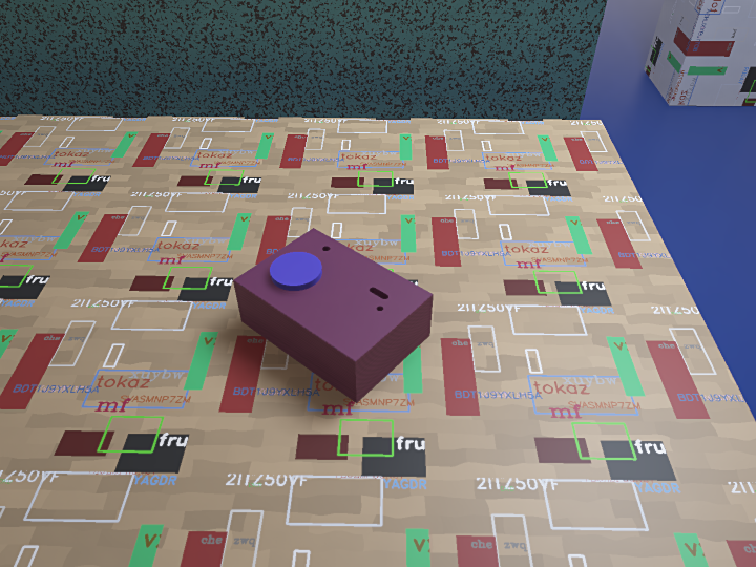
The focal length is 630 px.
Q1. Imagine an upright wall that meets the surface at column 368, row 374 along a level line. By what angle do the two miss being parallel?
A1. about 0°

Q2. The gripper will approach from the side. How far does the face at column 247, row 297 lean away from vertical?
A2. about 1°

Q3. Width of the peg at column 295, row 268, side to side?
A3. about 4.3 cm

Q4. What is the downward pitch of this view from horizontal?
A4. about 42°

